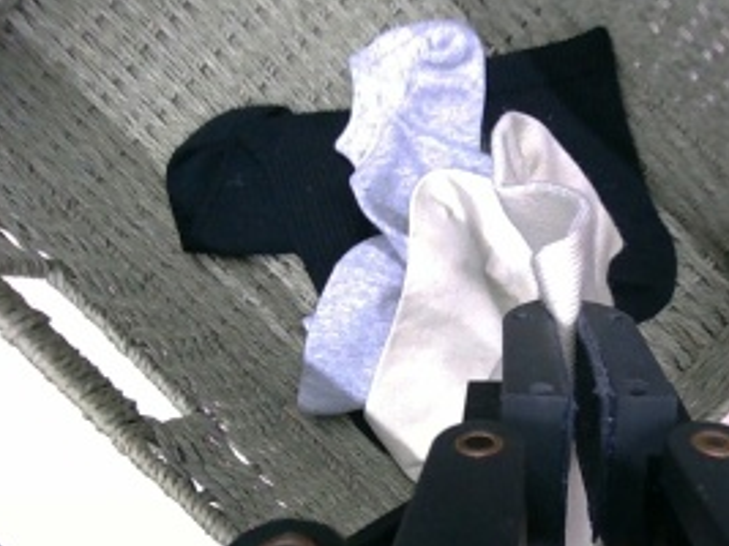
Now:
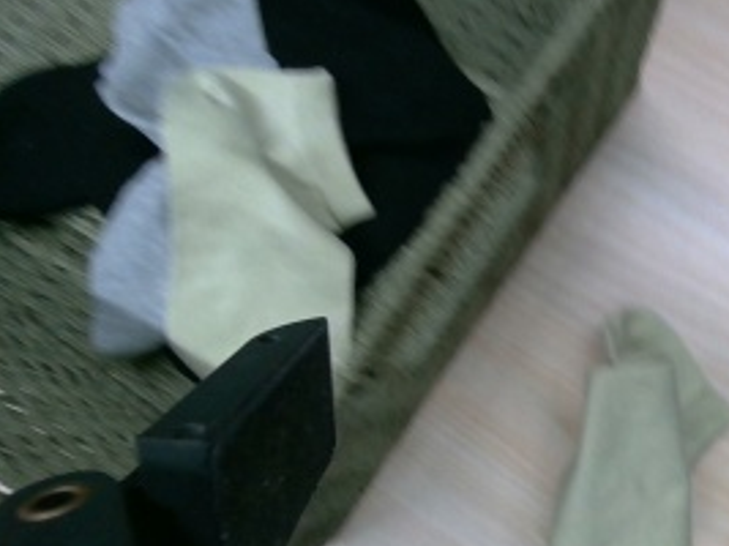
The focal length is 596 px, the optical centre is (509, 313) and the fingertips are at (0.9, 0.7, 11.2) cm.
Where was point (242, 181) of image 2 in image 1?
[465, 297]
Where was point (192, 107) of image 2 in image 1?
[435, 221]
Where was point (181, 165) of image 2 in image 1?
[418, 278]
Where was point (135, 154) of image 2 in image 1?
[351, 226]
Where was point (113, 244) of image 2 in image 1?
[332, 320]
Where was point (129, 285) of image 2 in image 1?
[339, 358]
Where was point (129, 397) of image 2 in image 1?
[323, 454]
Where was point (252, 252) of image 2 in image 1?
[457, 356]
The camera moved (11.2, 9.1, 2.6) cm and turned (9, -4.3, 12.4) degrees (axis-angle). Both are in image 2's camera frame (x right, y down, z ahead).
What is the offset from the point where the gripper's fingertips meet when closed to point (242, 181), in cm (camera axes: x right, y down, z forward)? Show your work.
Same point in image 1: (465, 297)
Lens distortion: small
Without the rotation = (465, 297) rotated by (-9, 4.3, -12.4) degrees = (517, 395)
Parallax in x = 517 - 242 = 275 px
Pixels from centre = 517 - 509 = 8 px
Depth = (focal length * move right - pixels from centre * move ahead) / parallax = (596 * 11.2 - 8 * 2.6) / 275 = (6675.2 - 20.8) / 275 = 6654.4 / 275 = 24.2 cm
Right of the camera = (x - centre x) * depth / focal length = (242 - 509) * 24.2 / 596 = -10.8 cm
Down from the camera = (y - centre y) * depth / focal length = (181 - 313) * 24.2 / 596 = -5.4 cm
Offset = (right, down, depth) - fingertips = (-10.8, -5.4, 24.2) - (0.9, 0.7, 11.2) = (-11.7, -6.1, 13.0) cm
If I closed now, would that point be between the fingertips? no
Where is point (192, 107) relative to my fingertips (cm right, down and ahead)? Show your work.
Same point in image 1: (435, 221)
Lens distortion: small
Without the rotation = (435, 221) rotated by (-9, 4.3, -12.4) degrees = (473, 328)
Parallax in x = 473 - 192 = 281 px
Pixels from centre = 473 - 509 = -36 px
Depth = (focal length * move right - pixels from centre * move ahead) / parallax = (596 * 11.2 - (-36) * 2.6) / 281 = (6675.2 - (-93.6)) / 281 = 6768.8 / 281 = 24.1 cm
Right of the camera = (x - centre x) * depth / focal length = (192 - 509) * 24.1 / 596 = -12.8 cm
Down from the camera = (y - centre y) * depth / focal length = (107 - 313) * 24.1 / 596 = -8.3 cm
Offset = (right, down, depth) - fingertips = (-12.8, -8.3, 24.1) - (0.9, 0.7, 11.2) = (-13.7, -9.0, 12.9) cm
If I closed now, would that point be between the fingertips? no
